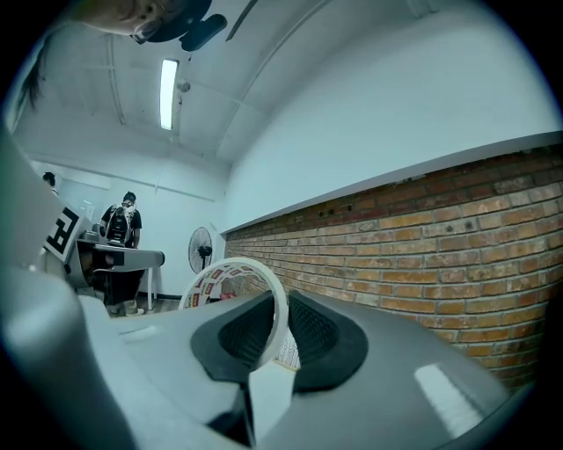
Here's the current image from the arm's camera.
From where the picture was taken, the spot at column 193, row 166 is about two hundred eighty-five centimetres away.
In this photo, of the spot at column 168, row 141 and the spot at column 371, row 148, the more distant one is the spot at column 168, row 141.
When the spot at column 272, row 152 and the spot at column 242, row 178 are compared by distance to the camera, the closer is the spot at column 272, row 152.
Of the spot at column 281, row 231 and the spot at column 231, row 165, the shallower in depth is the spot at column 281, row 231.
